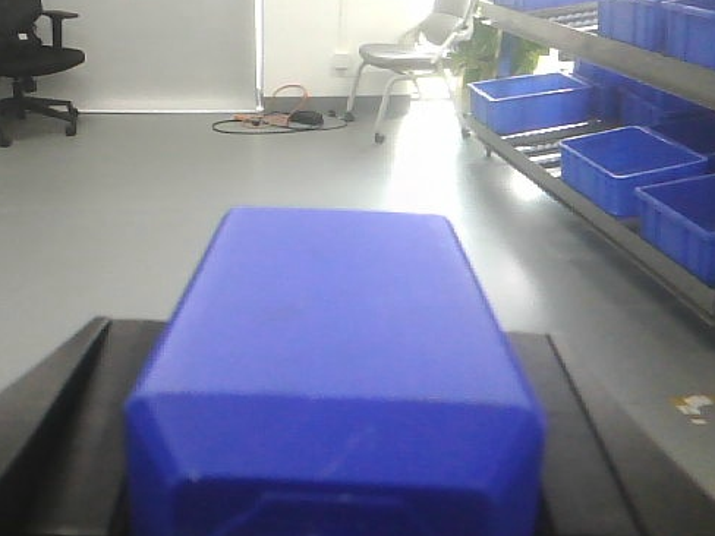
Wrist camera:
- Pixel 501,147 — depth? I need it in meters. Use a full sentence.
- Along the camera's viewing axis, pixel 501,147 is 3.15 metres out.
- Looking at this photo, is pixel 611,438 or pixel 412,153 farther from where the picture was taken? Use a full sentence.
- Ranking pixel 611,438 and pixel 412,153 by depth, the farther comes out as pixel 412,153.
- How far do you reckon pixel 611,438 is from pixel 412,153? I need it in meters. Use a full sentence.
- Pixel 412,153 lies at a distance from pixel 611,438 of about 3.55 metres.
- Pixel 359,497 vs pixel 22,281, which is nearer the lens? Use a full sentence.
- Out of pixel 359,497 and pixel 22,281, closest to the camera is pixel 359,497.
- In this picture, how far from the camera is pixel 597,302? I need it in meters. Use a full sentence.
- The z-distance from the camera to pixel 597,302 is 2.29 metres.
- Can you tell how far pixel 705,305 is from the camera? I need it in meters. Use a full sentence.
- The camera is separated from pixel 705,305 by 1.98 metres.
